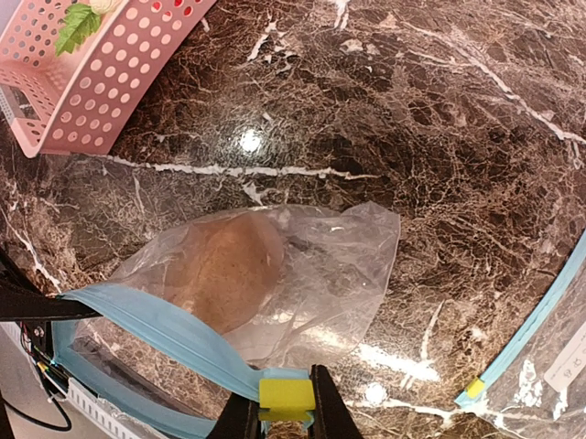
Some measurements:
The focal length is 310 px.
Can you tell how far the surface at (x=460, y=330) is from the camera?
I'd say 18.6 centimetres.
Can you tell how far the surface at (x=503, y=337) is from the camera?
I'd say 17.7 centimetres.
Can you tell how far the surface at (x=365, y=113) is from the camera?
I'd say 20.1 centimetres.
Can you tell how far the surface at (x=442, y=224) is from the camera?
I'd say 18.9 centimetres.
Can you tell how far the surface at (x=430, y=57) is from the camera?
I'd say 18.7 centimetres.
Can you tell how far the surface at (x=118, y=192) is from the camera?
I'd say 25.5 centimetres.
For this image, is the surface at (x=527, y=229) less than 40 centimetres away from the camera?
yep
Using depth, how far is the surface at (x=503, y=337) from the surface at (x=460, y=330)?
Just about 3.7 centimetres.
